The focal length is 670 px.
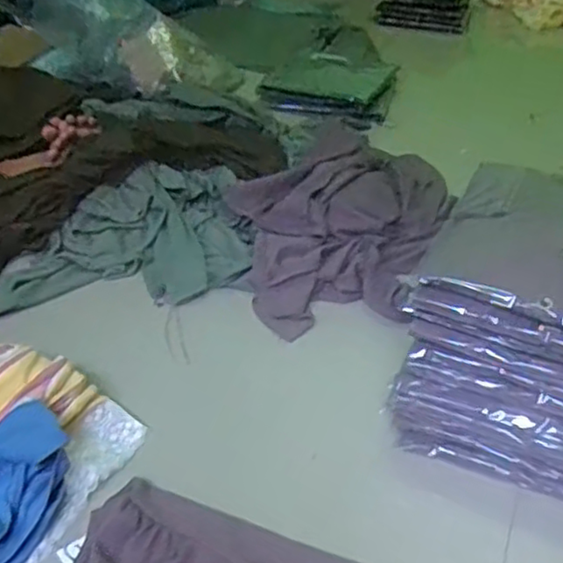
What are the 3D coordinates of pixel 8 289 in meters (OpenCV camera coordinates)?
(-0.417, 0.012, 1.015)

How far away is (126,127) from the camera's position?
1252 mm

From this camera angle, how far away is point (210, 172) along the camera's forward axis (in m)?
1.28

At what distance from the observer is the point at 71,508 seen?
68.8cm

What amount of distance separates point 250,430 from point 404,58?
6.008 feet

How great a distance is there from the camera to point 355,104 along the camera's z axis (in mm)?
1558

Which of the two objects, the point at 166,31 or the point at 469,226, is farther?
the point at 166,31

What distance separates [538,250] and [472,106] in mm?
1204

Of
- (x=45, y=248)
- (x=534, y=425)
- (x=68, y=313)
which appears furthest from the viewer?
(x=45, y=248)

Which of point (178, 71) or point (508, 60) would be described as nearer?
point (178, 71)

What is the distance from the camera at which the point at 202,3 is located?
247.0 centimetres

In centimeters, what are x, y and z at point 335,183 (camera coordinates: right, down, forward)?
(8.9, -16.1, 111.1)

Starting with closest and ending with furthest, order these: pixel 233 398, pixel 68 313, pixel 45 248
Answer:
1. pixel 233 398
2. pixel 68 313
3. pixel 45 248

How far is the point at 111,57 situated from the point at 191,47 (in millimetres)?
204

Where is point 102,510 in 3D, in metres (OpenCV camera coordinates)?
(-0.186, 0.239, 0.685)

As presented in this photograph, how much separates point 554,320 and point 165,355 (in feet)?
1.65

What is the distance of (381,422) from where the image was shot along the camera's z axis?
798 millimetres

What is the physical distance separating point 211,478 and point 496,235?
42.6 cm

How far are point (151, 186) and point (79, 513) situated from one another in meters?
0.64

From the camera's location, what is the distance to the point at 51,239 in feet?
3.59

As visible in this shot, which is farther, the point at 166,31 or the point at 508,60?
the point at 508,60

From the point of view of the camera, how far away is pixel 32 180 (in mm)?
1109

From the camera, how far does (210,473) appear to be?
2.571 feet
